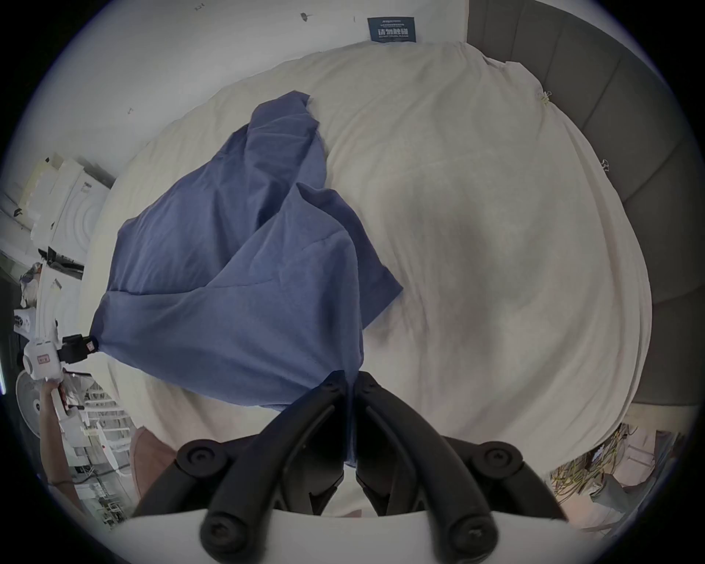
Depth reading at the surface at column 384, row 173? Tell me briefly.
The camera is 211 millimeters from the surface at column 384, row 173.
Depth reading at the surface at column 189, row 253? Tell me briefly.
The camera is 239 millimeters from the surface at column 189, row 253.
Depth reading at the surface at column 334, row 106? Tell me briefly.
The camera is 263 millimeters from the surface at column 334, row 106.
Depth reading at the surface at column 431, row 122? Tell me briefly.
The camera is 215 millimeters from the surface at column 431, row 122.
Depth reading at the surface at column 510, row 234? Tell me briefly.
The camera is 171 millimeters from the surface at column 510, row 234.
